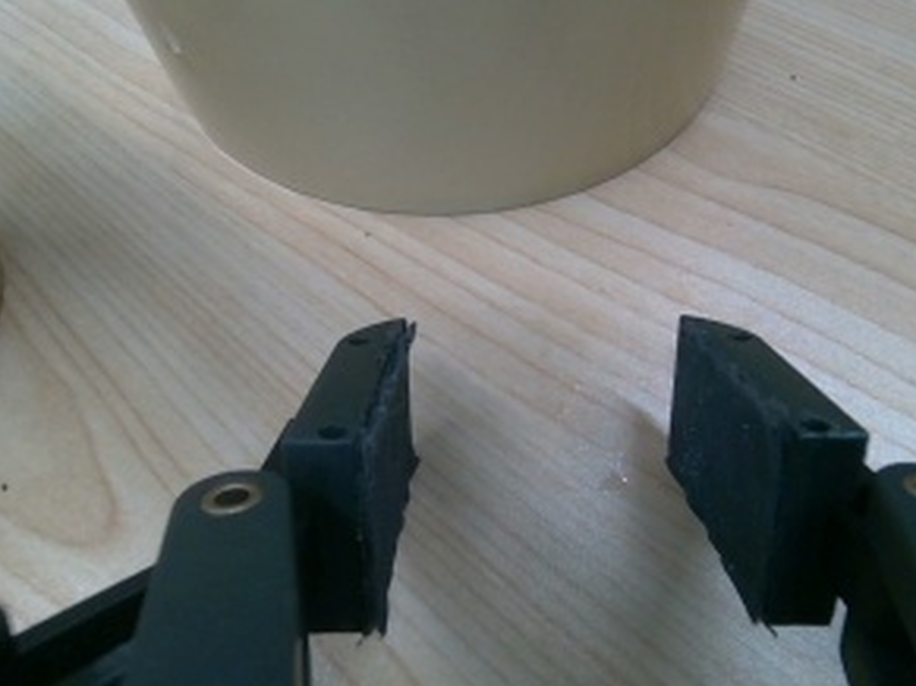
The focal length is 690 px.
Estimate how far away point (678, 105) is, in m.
0.14
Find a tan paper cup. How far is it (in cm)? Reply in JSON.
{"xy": [420, 80], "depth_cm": 10.8}
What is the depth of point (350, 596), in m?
0.07
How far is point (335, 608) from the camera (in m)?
0.07
